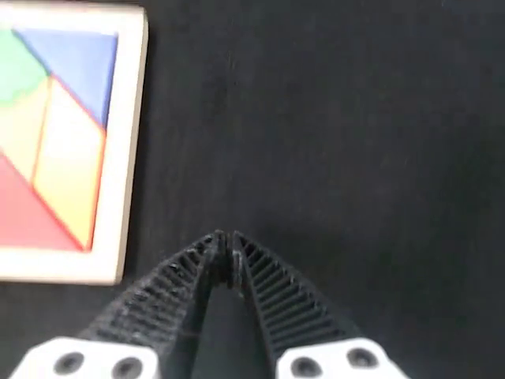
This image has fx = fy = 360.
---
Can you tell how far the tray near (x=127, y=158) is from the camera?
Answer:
0.160 m
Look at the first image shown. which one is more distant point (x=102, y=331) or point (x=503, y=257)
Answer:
point (x=503, y=257)
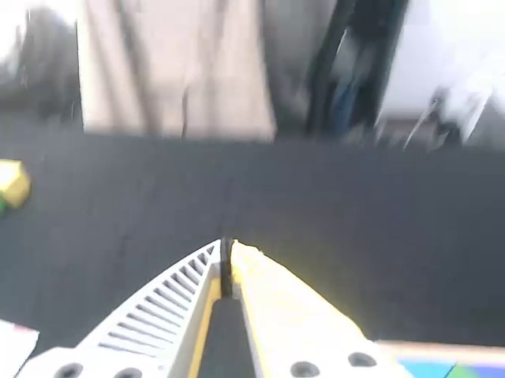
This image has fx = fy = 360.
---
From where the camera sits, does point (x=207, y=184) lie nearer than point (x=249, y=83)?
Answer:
yes
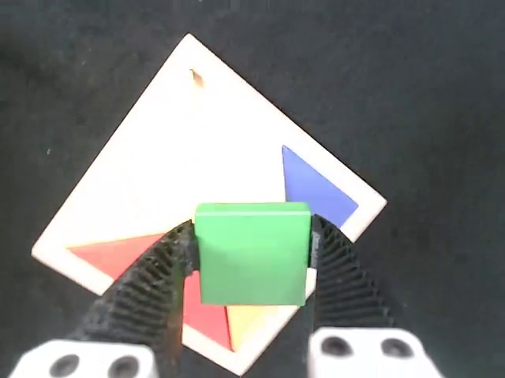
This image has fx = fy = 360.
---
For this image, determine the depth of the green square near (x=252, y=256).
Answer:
0.128 m
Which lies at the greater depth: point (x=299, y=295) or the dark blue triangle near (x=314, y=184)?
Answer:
the dark blue triangle near (x=314, y=184)
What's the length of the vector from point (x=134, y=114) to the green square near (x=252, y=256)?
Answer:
0.082 m
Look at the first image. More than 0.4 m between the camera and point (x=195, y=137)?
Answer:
no
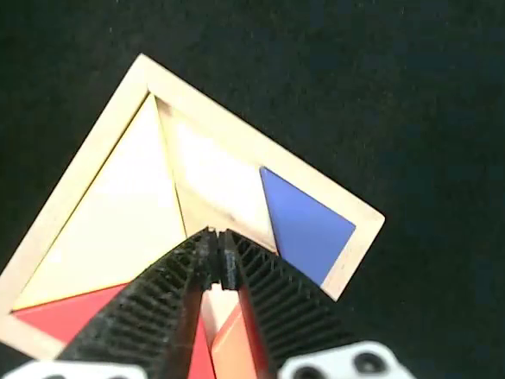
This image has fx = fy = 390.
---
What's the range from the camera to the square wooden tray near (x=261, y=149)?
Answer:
0.164 m
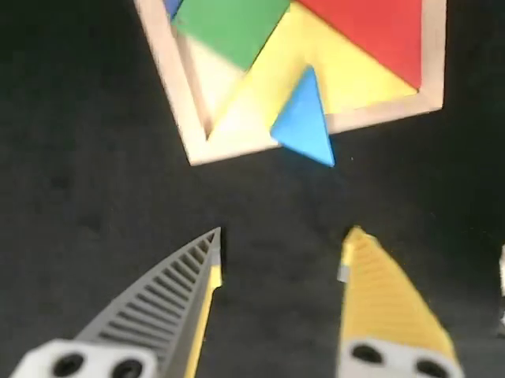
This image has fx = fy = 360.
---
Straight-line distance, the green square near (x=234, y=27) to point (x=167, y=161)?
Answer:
0.071 m
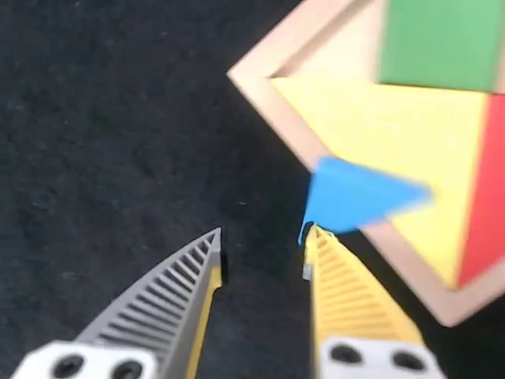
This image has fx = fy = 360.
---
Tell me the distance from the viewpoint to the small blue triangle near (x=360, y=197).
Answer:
0.127 m
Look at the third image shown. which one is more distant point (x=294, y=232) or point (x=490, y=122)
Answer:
point (x=490, y=122)
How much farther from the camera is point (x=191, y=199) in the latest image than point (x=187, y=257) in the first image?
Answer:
0.022 m
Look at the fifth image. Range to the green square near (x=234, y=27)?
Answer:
0.145 m
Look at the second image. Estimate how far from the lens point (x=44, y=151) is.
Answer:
0.484 m
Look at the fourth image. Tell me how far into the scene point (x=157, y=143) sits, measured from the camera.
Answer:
0.157 m
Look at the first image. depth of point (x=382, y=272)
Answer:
0.169 m
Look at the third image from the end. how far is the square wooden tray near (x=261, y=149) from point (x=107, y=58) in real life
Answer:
0.070 m
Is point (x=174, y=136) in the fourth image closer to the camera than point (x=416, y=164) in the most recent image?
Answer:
no
